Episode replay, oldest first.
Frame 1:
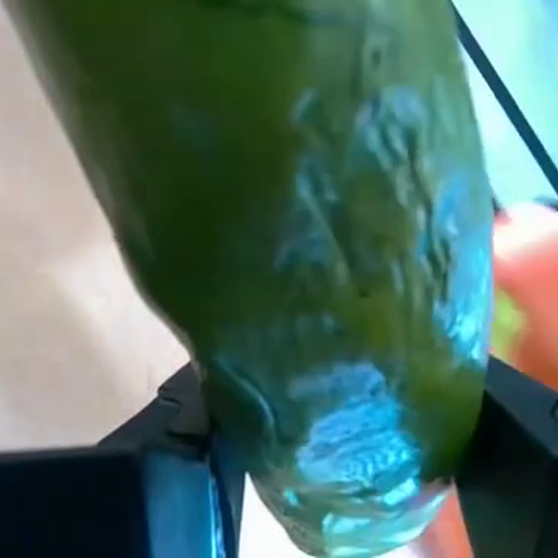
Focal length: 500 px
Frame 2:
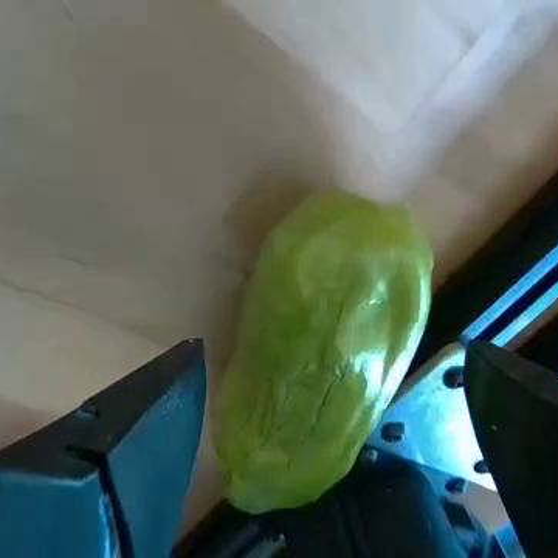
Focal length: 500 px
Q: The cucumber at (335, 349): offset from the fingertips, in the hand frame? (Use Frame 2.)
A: left: 0.2 cm, then up: 0.1 cm, then forward: 0.5 cm
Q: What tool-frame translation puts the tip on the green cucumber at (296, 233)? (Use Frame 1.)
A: left: 1.0 cm, then up: 4.1 cm, then back: 4.1 cm
